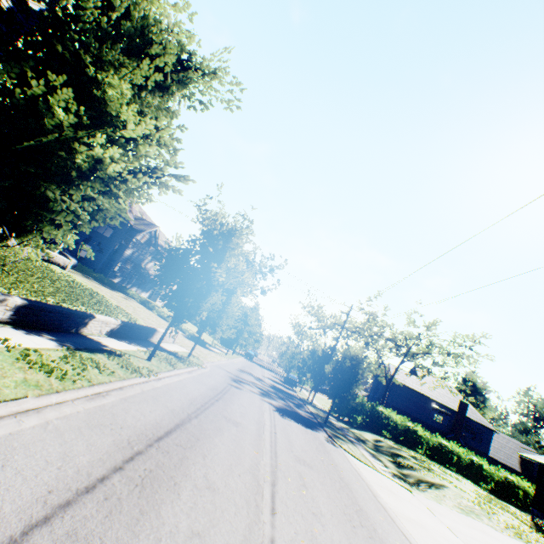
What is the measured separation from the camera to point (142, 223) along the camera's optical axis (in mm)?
34188

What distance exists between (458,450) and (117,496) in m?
38.6

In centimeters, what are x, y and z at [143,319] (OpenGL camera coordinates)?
(-1066, -391, -2252)

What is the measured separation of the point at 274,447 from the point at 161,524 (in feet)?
20.5

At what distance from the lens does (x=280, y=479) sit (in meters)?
6.92

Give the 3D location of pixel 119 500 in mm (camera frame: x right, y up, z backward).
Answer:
(-2066, -3091, -3684)

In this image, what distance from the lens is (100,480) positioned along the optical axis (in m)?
3.85

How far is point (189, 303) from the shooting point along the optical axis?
1163 cm

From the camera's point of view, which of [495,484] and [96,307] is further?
[495,484]

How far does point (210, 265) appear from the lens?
11.8m

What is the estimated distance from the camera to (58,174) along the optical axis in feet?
11.4

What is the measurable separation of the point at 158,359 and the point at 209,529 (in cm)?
967

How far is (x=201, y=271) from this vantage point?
487 inches

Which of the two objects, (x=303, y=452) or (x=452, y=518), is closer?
(x=303, y=452)

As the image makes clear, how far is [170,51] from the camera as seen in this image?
347 cm

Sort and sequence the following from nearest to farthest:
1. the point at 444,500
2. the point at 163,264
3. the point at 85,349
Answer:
the point at 85,349
the point at 163,264
the point at 444,500

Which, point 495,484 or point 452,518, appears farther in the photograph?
point 495,484

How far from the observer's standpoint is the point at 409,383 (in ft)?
135

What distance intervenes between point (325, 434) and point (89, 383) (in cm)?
1470

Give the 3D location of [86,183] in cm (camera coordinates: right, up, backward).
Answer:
(-256, 122, -375)

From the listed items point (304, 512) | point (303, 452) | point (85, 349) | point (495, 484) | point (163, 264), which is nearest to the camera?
point (304, 512)

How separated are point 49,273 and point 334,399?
864 inches

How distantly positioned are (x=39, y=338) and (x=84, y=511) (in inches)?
240
